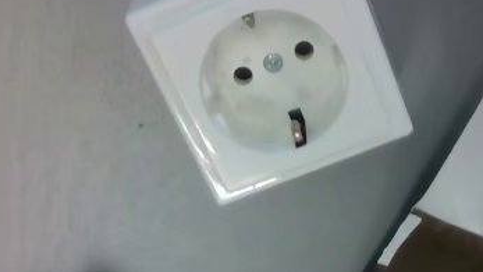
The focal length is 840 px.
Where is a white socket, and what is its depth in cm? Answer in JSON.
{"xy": [254, 28], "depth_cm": 22.8}
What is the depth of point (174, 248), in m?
0.310
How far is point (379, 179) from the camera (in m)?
0.298
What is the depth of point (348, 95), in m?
0.227
